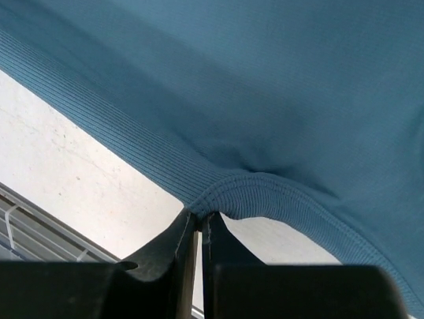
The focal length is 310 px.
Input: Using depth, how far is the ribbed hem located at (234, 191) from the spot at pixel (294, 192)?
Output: Approximately 3.6 centimeters
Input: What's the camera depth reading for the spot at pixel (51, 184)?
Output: Approximately 28.6 centimeters
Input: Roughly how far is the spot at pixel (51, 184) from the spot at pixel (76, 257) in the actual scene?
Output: Approximately 9.6 centimeters
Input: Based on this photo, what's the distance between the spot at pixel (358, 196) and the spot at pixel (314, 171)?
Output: Approximately 2.7 centimeters
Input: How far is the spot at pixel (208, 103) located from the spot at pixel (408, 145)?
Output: Approximately 10.4 centimeters
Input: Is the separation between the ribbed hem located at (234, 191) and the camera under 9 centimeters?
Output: Nope
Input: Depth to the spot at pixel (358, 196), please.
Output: Approximately 16.3 centimeters
